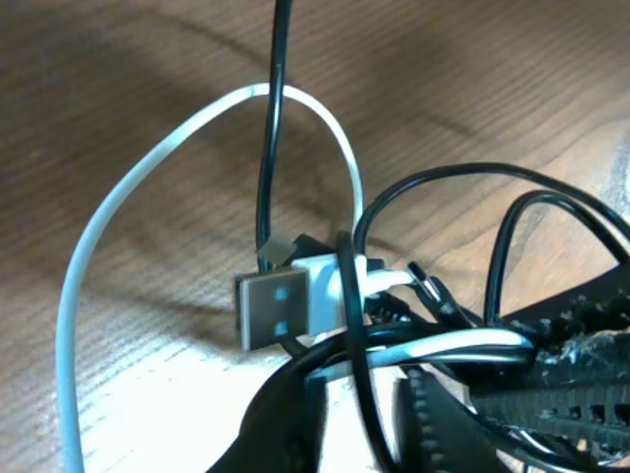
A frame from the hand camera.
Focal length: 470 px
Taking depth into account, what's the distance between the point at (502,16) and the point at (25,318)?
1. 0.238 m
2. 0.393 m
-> 1
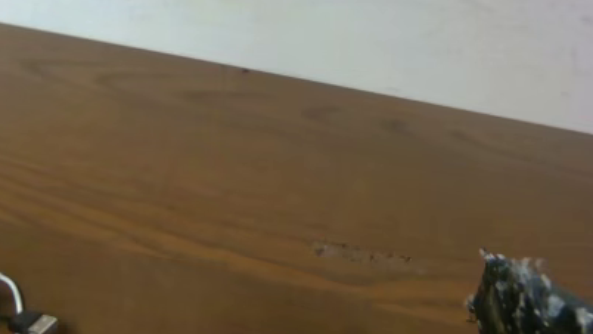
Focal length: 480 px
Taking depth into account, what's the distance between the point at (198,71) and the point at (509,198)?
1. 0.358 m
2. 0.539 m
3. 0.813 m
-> 1
